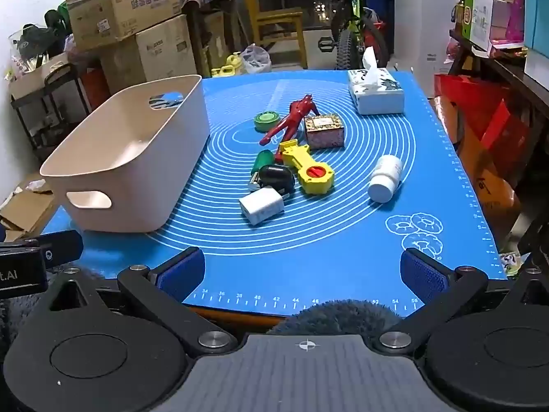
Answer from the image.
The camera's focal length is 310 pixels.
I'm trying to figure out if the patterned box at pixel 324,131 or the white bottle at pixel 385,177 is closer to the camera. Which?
the white bottle

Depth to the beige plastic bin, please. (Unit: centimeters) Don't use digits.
thirty centimetres

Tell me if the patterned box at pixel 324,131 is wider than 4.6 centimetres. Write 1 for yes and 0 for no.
1

